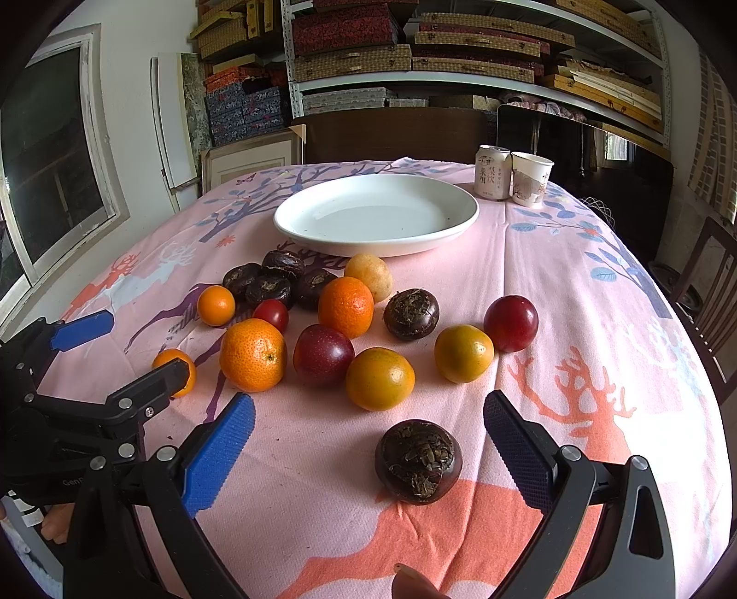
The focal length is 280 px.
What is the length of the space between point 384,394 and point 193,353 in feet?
0.56

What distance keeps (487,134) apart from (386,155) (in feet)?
1.50

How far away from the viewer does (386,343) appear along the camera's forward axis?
20.5cm

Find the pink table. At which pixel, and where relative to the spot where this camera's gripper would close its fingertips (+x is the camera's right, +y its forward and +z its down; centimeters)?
[575,286], offset (20.1, 9.7, -6.4)

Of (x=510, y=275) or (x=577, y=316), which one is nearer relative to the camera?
(x=577, y=316)

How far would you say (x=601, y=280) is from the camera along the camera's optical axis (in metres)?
0.23

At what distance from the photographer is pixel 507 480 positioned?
0.12 m

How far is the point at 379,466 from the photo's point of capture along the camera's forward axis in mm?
122

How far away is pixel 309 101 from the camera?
1.06 meters

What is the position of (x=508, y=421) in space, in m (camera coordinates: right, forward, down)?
(0.048, 0.086, 0.037)

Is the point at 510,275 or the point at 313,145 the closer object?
the point at 510,275

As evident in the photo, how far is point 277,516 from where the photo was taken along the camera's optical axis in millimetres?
113

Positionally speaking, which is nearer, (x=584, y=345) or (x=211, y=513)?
(x=211, y=513)

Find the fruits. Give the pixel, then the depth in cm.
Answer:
[346, 306], 18.5 cm

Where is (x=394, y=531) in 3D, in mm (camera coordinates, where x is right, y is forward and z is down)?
(12, 107, 104)

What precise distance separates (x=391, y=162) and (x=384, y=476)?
0.64 m

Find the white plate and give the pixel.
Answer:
(376, 240)

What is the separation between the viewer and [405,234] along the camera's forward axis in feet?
1.03

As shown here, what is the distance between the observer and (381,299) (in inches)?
8.95

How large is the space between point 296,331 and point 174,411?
11.7 cm
